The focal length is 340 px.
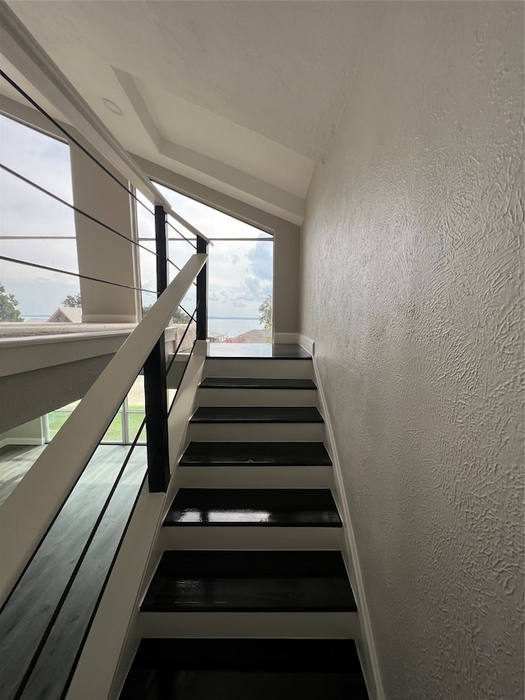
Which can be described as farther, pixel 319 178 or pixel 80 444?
pixel 319 178

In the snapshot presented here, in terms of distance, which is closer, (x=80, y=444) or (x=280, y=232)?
(x=80, y=444)

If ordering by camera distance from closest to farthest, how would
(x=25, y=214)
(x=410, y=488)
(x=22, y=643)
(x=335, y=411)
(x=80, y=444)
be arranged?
(x=80, y=444) < (x=410, y=488) < (x=335, y=411) < (x=22, y=643) < (x=25, y=214)

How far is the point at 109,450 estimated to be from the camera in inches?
283

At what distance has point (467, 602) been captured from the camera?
612mm

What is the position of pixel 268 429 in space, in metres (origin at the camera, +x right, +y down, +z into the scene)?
(0.03, 0.45, 1.94)

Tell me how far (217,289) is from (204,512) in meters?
3.90

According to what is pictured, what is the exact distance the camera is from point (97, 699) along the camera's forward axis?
97 cm

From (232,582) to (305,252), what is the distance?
302cm

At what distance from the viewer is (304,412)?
2.05 meters

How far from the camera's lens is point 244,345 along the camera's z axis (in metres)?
3.50

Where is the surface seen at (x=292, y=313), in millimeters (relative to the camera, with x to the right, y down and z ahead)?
(404, -487, 4645)

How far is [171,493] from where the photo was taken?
1604mm

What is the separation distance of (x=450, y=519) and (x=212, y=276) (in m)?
4.69

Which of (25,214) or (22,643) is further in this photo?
(25,214)

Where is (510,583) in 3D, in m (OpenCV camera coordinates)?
(0.37, 0.34, 0.51)

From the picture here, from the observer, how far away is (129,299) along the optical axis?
5.04 metres

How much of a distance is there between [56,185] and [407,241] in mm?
5488

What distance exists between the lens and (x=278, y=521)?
57.3 inches

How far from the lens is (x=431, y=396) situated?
747 mm

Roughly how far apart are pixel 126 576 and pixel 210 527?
0.35 metres

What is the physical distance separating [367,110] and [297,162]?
1.72 m

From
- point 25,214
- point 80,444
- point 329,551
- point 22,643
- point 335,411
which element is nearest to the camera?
point 80,444
